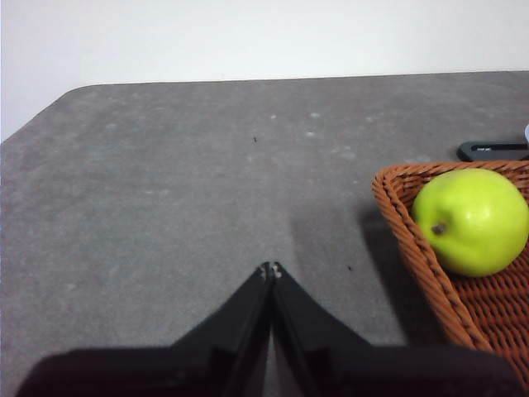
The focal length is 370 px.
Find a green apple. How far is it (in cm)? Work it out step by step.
Position in the image: (471, 212)
Edges: (447, 172), (504, 268)
Size in the image = √((504 - 447)² + (268 - 172)²) = 112 px
Actual size ≈ 7.1 cm
Distance = focal length · actual size / size in the image = 370 · 7.1 / 112 = 23.5 cm
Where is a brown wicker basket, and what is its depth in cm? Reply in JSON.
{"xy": [482, 313], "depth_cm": 24.1}
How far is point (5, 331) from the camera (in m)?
0.252
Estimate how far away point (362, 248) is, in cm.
31.5
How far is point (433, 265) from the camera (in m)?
0.204
